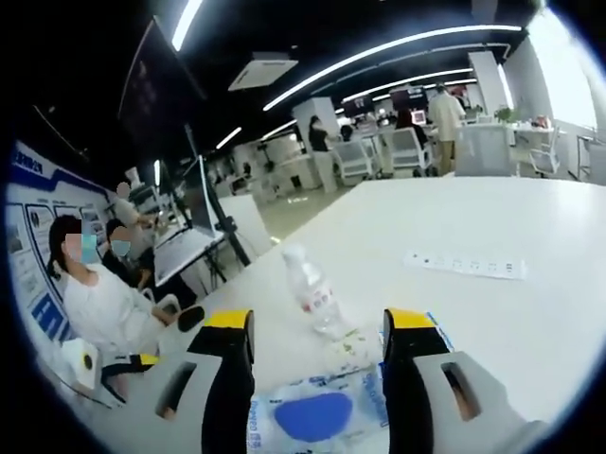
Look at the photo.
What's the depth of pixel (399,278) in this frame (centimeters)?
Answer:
37.9 centimeters
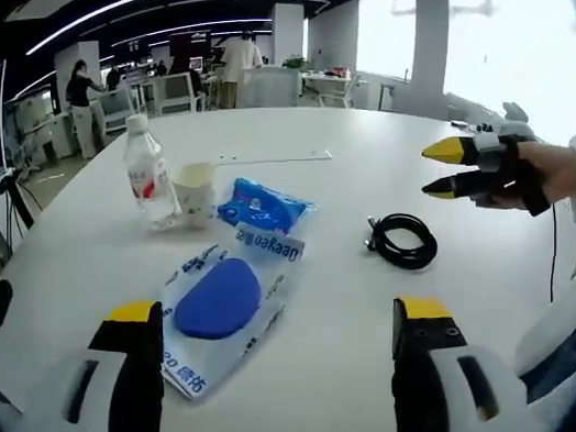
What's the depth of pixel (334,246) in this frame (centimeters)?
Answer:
31.8 centimeters
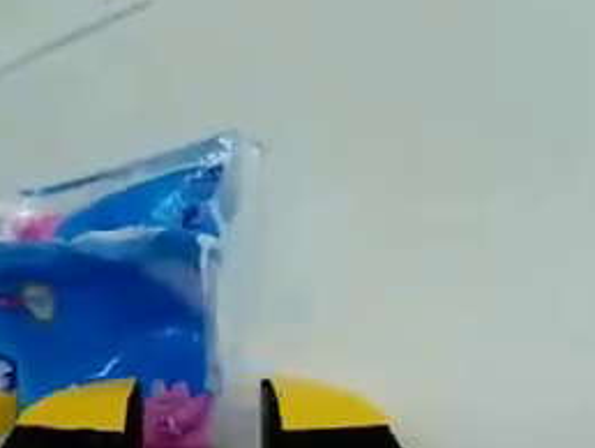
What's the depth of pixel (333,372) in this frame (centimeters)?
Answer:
12.9 centimeters
